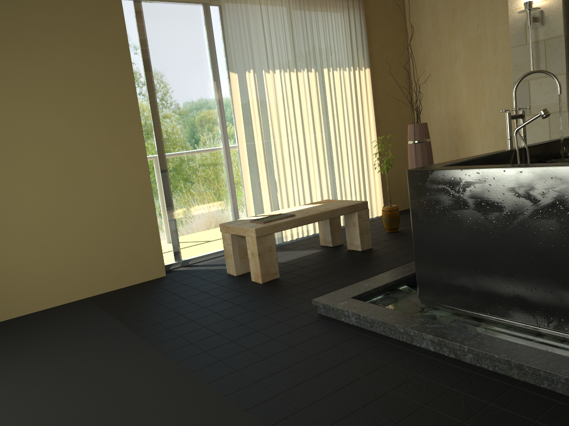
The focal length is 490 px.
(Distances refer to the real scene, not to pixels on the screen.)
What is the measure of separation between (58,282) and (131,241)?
60 cm

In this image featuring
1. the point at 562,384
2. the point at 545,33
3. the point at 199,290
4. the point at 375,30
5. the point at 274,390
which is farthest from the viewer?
the point at 375,30

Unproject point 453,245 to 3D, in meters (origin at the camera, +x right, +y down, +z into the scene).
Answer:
(0.83, 0.20, 2.41)

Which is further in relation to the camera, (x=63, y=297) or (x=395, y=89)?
(x=395, y=89)

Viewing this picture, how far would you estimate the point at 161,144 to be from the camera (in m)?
4.17

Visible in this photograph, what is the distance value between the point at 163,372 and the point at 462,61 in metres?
4.42

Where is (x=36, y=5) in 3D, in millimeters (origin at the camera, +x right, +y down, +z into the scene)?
(-1721, -1391, 3425)

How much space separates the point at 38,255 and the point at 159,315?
1097mm

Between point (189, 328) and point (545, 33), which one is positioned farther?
point (545, 33)

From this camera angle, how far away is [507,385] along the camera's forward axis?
1.80 metres

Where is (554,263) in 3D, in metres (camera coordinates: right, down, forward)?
(1.11, 0.24, 2.02)

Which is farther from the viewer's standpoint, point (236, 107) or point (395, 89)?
point (395, 89)

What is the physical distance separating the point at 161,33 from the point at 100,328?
8.14 ft

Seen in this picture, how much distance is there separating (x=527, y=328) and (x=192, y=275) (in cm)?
253

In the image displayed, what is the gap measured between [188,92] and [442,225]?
2689 millimetres

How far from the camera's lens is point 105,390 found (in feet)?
7.09

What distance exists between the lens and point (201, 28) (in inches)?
171

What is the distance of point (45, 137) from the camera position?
3.49m

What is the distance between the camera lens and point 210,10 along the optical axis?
4.38 meters

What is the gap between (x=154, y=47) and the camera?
4102 mm

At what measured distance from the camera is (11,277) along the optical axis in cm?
339

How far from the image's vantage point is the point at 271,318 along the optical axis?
110 inches

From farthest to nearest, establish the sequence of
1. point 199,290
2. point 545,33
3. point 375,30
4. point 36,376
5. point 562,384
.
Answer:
point 375,30
point 545,33
point 199,290
point 36,376
point 562,384
